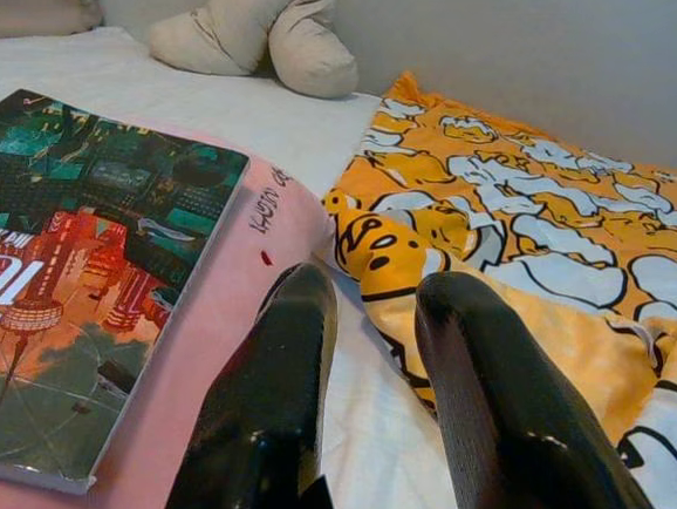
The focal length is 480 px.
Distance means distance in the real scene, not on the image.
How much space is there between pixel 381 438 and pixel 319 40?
36.46 inches

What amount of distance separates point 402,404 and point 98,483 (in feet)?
0.707

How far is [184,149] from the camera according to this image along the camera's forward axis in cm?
28.8

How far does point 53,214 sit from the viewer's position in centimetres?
21.7

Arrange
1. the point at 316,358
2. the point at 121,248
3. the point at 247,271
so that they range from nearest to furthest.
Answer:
the point at 316,358
the point at 121,248
the point at 247,271

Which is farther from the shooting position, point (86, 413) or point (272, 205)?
point (272, 205)

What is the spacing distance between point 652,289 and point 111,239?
0.550m

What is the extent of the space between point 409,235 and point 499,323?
1.121 ft

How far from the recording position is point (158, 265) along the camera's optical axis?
0.699 feet

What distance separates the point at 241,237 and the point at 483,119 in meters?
1.014

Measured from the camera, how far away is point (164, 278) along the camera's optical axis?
0.686 ft

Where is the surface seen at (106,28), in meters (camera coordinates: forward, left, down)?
(1.252, 0.624, -0.605)

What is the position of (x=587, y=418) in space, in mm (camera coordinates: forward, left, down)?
(62, -33, 21)

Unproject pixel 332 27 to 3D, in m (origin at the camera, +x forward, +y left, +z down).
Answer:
(1.130, 0.017, -0.548)

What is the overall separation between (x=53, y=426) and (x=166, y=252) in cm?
8.8

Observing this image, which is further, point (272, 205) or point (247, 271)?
point (272, 205)

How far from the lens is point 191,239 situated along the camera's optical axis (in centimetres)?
23.2

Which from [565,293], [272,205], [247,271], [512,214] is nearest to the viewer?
[247,271]

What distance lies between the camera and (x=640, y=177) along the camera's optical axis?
0.968 metres

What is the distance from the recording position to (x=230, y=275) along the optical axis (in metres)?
0.243

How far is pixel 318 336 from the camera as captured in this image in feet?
0.239

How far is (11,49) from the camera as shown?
90.9cm

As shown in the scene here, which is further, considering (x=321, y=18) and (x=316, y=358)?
(x=321, y=18)
